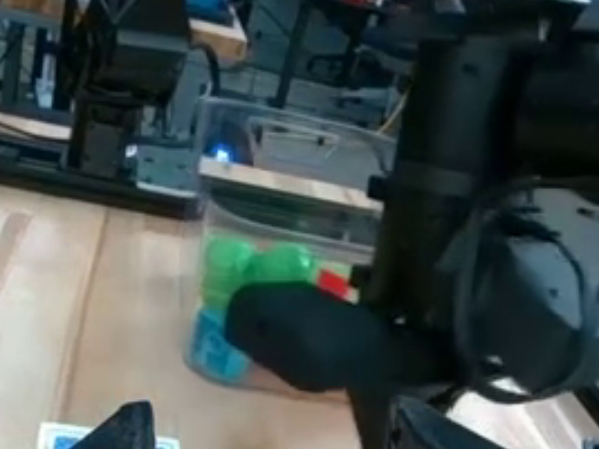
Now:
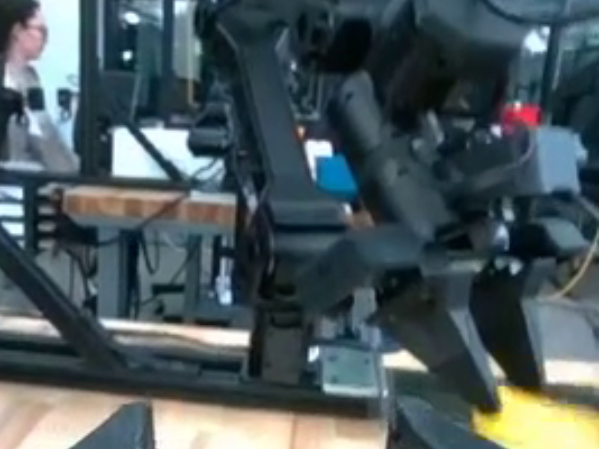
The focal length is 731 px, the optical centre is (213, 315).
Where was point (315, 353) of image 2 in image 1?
[132, 151]
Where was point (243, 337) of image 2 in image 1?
[63, 131]
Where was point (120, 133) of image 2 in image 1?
out of view
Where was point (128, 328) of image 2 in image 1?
out of view
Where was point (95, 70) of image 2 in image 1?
out of view
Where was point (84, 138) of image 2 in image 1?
out of view
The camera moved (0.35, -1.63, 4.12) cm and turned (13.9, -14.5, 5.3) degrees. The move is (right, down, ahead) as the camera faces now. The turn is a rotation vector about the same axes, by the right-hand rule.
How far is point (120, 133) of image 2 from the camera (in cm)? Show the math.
In image 1: out of view, so can't triangulate
Depth by eye: about 180.7 cm
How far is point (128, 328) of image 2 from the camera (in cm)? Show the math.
In image 1: out of view, so can't triangulate
Depth by eye: about 74.2 cm
